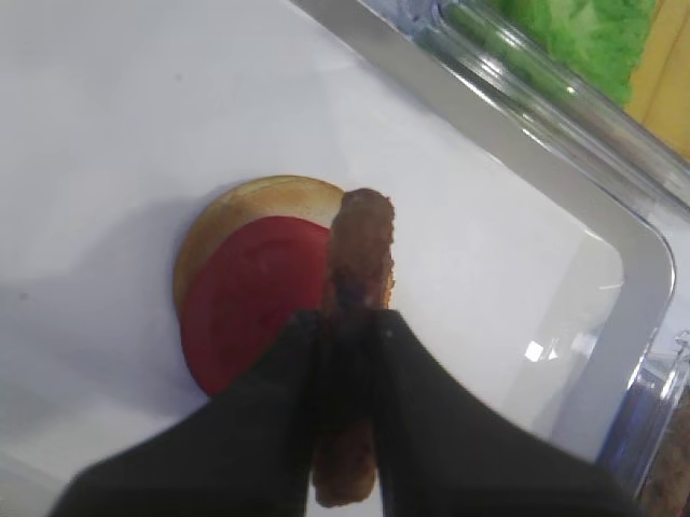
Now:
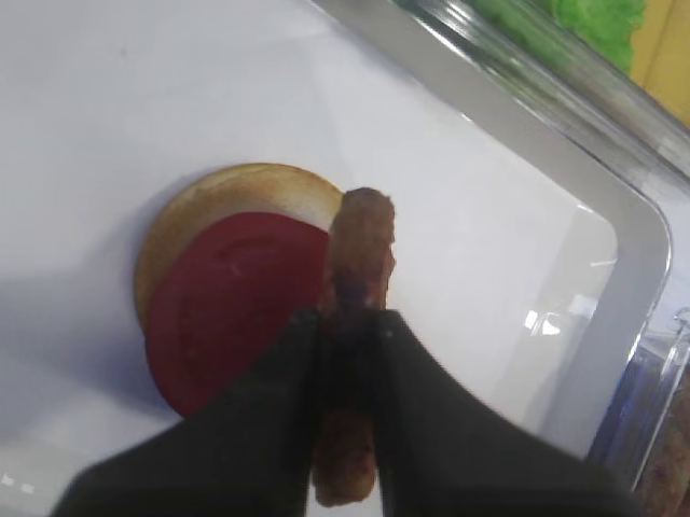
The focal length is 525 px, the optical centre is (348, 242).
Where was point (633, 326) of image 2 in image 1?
[636, 349]
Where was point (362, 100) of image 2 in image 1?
[383, 127]
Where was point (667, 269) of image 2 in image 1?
[670, 293]
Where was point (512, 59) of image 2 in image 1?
[519, 93]
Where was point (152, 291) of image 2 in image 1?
[189, 284]
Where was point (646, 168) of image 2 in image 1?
[651, 199]
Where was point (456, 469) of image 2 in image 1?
on the gripper
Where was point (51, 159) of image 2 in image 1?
[109, 166]
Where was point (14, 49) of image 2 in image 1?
[86, 71]
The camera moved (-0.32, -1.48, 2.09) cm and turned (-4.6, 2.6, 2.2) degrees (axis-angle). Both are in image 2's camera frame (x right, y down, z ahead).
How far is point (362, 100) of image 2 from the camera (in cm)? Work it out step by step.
Match in image 1: (383, 127)
Lens distortion: small
Without the rotation = (383, 127) rotated by (4.6, -2.6, -2.2) degrees = (354, 81)
Disparity in y = 81 - 100 = -19 px
Pixels from centre = 81 - 242 = -161 px
Depth = (focal length * move down - pixels from centre * move ahead) / disparity = (525 * (-1.48) - (-161) * 2.09) / (-19) = (-777 - (-336.49)) / (-19) = -440.51 / (-19) = 23.2 cm
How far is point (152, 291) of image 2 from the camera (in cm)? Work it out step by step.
Match in image 1: (189, 284)
Lens distortion: small
Without the rotation = (189, 284) rotated by (4.6, -2.6, -2.2) degrees = (164, 249)
Disparity in y = 249 - 291 = -42 px
Pixels from centre = 249 - 242 = 7 px
Depth = (focal length * move down - pixels from centre * move ahead) / disparity = (525 * (-1.48) - 7 * 2.09) / (-42) = (-777 - 14.63) / (-42) = -791.63 / (-42) = 18.8 cm
